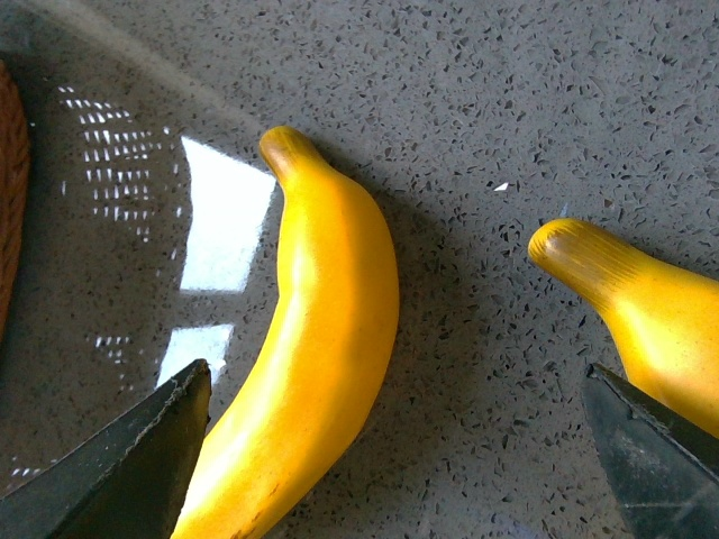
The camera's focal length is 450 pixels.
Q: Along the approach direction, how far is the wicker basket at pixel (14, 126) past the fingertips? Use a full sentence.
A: To be level with the wicker basket at pixel (14, 126), the gripper must still advance 5.4 in.
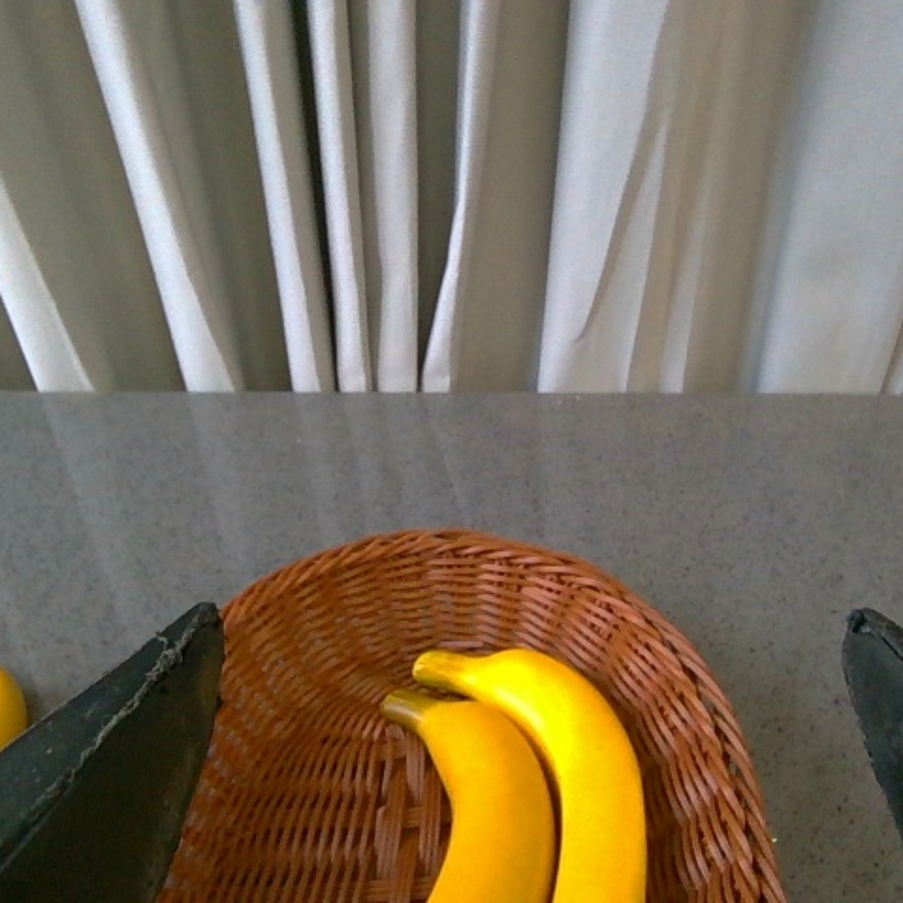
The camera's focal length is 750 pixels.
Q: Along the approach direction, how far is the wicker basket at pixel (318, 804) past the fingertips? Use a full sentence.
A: To be level with the wicker basket at pixel (318, 804), the gripper must still advance 4.9 in.
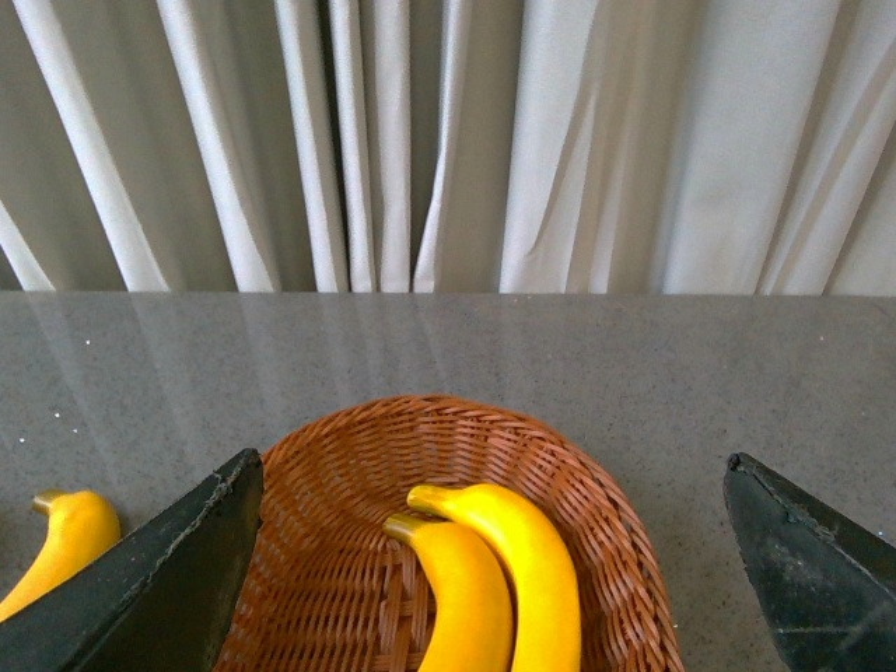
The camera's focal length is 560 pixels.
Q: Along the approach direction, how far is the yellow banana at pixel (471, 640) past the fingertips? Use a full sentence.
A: To be level with the yellow banana at pixel (471, 640), the gripper must still advance 2.9 in.
